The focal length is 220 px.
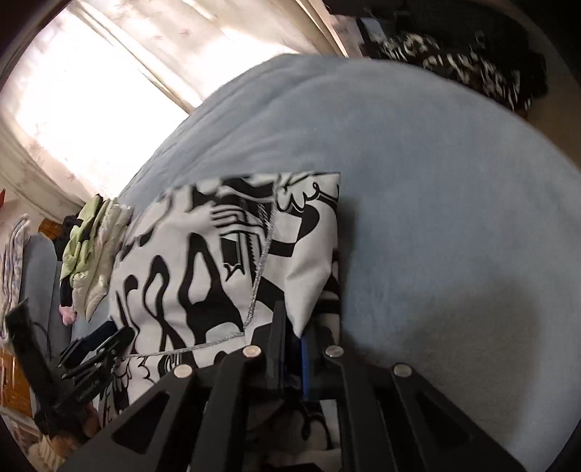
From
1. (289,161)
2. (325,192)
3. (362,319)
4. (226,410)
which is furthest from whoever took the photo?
(289,161)

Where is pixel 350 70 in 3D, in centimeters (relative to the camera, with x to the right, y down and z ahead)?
(10.7, -32.5, 28.9)

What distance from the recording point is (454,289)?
9.4 cm

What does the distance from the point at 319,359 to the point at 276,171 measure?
20.3cm

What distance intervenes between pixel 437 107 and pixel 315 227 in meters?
0.197

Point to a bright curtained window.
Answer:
(90,94)

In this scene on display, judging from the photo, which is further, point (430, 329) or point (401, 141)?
point (401, 141)

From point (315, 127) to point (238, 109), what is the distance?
0.339m

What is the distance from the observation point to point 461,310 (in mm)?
87

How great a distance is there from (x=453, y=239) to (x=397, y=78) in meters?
0.268

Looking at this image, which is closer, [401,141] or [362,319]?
[362,319]

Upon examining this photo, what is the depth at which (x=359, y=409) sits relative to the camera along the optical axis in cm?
4.8

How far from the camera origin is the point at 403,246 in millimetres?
123

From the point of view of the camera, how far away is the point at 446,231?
110 mm

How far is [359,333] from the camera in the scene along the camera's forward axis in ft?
0.371

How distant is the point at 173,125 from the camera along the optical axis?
38.44 inches

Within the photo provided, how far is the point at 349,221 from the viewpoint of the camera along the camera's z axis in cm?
15.2

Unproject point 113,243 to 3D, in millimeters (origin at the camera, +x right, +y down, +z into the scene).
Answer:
(-468, -19, 444)

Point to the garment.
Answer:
[203,261]
